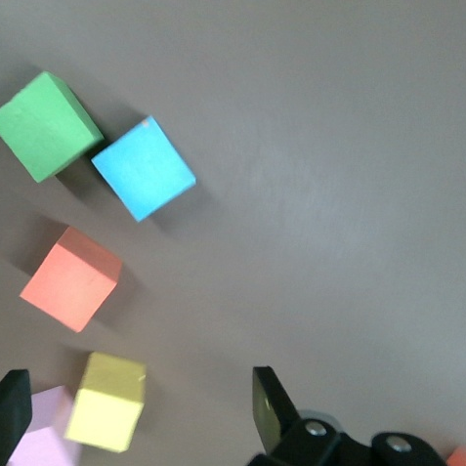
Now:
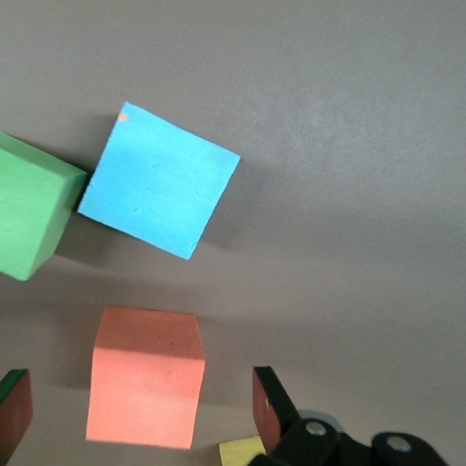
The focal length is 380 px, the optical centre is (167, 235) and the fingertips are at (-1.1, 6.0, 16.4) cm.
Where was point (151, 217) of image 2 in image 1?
[131, 186]
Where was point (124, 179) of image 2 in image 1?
[126, 156]
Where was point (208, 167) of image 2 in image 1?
[176, 177]
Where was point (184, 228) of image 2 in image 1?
[145, 203]
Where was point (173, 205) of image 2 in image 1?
[146, 187]
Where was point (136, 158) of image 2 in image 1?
[139, 149]
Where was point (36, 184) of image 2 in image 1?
[76, 132]
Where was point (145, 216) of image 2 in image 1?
[127, 183]
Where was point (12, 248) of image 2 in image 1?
[41, 160]
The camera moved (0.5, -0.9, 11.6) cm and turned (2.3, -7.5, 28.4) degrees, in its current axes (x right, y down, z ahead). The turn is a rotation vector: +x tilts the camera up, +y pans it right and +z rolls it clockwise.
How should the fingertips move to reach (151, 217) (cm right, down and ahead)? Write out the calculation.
Match in image 1: (131, 186)
Lens distortion: small, but the shift is too small to rely on once the turn is undone
Depth ≈ 18.8 cm
Right of the camera = (x − centre x) × depth / focal length = (151 − 167) × 18.8 / 380 = -0.8 cm
Down from the camera = (y − centre y) × depth / focal length = (217 − 235) × 18.8 / 380 = -0.9 cm
Offset = (right, down, depth) − fingertips = (-0.8, -0.9, 18.8) − (-1.1, 6.0, 16.4) = (0.3, -6.9, 2.4) cm
Between the fingers? no
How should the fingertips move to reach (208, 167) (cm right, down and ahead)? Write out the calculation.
Match in image 1: (176, 177)
Lens distortion: small, but the shift is too small to rely on once the turn is undone
Depth ≈ 18.3 cm
Right of the camera = (x − centre x) × depth / focal length = (208 − 167) × 18.3 / 380 = 2.0 cm
Down from the camera = (y − centre y) × depth / focal length = (167 − 235) × 18.3 / 380 = -3.3 cm
Offset = (right, down, depth) − fingertips = (2.0, -3.3, 18.3) − (-1.1, 6.0, 16.4) = (3.1, -9.3, 1.9) cm
Between the fingers? no
